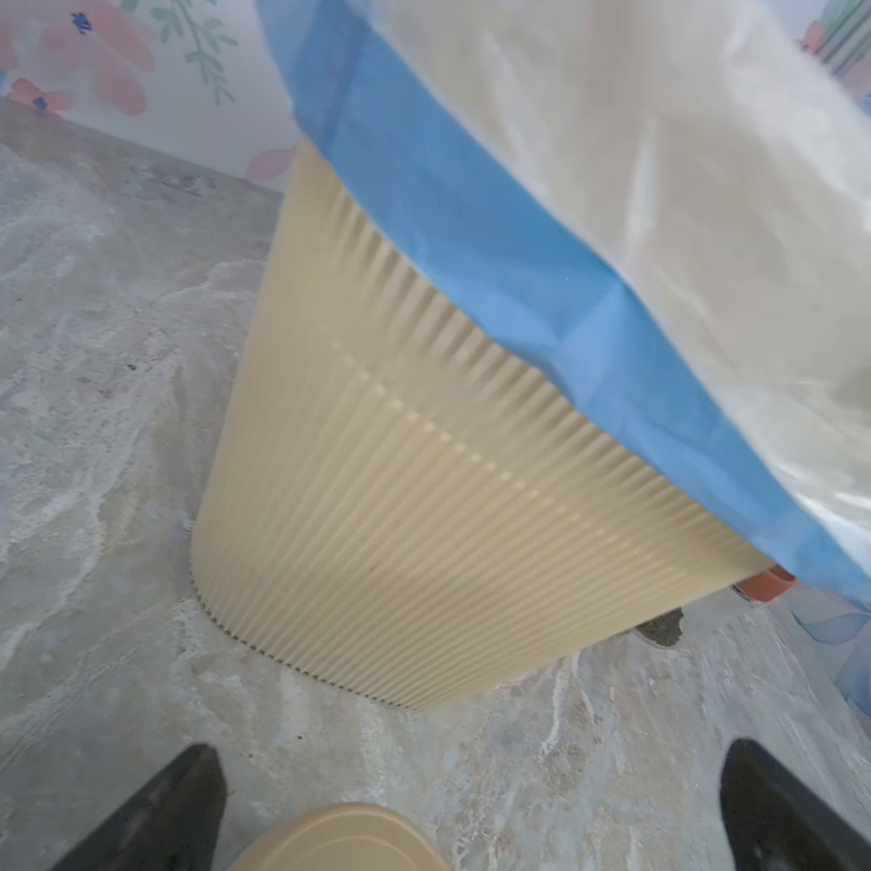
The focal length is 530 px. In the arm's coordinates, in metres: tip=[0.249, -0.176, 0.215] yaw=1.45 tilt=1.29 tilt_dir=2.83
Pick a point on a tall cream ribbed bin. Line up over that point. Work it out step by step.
Tall cream ribbed bin: pixel (433, 534)
Spot straight below the gripper: (299, 850)
Gap right in the picture: about 0.012 m
Gap up in the picture: about 0.080 m
Picture right, in the arm's axes = (cos(yaw), sin(yaw)) = (cos(1.45), sin(1.45)) = (0.121, 0.993)
Picture up, in the arm's axes = (-sin(yaw), cos(yaw)) = (-0.993, 0.121)
Move = gap right * picture right + gap up * picture up = 0.012 * (0.121, 0.993) + 0.080 * (-0.993, 0.121) = (-0.078, 0.022) m
Goal = tip + move = (0.249, -0.176) + (-0.078, 0.022) = (0.171, -0.154) m
Length of the move = sqrt((-0.078)^2 + 0.022^2) = 0.081 m
Lined up already (within 0.02 m)? 0.081 >= 0.02, so no
